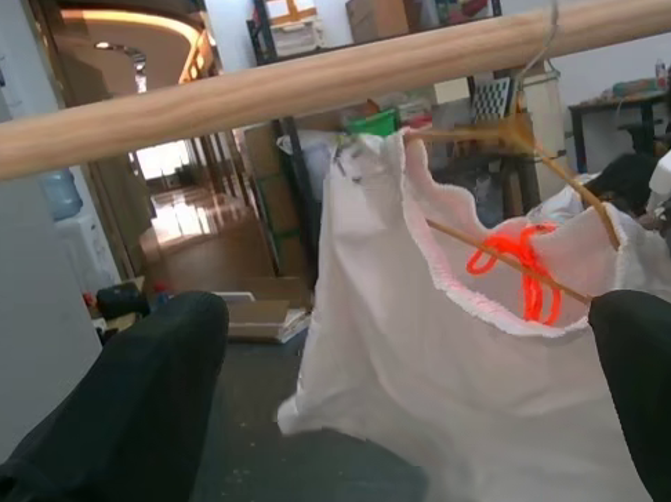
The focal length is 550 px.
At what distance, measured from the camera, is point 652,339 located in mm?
80

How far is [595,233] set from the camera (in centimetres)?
26.9

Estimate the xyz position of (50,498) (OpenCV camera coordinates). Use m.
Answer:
(-0.030, 0.026, 0.058)

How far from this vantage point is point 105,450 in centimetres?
6.2

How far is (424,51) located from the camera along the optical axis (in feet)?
0.730

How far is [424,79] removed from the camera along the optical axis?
22.9 centimetres

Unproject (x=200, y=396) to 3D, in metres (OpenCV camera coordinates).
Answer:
(-0.021, 0.023, 0.087)

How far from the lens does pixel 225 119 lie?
0.742 feet

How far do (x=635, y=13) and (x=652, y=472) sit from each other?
0.726ft

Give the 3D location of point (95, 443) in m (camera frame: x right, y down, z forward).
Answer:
(-0.027, 0.022, 0.062)

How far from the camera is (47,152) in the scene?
0.755ft

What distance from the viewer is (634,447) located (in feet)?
0.282

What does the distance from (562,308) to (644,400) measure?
0.762 ft

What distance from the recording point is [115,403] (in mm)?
67

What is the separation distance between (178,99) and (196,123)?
0.038 ft
